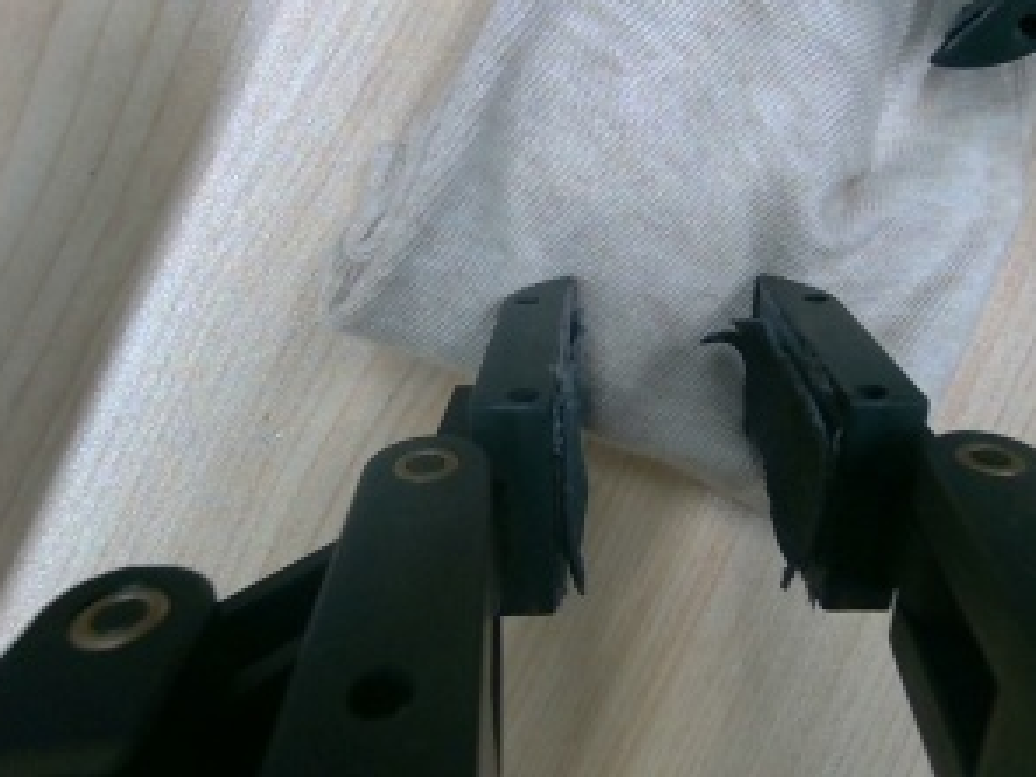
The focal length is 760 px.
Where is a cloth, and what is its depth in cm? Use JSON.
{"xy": [698, 131], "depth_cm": 10.9}
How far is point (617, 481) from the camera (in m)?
0.116
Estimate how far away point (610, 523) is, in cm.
11.6
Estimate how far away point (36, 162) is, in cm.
10.3
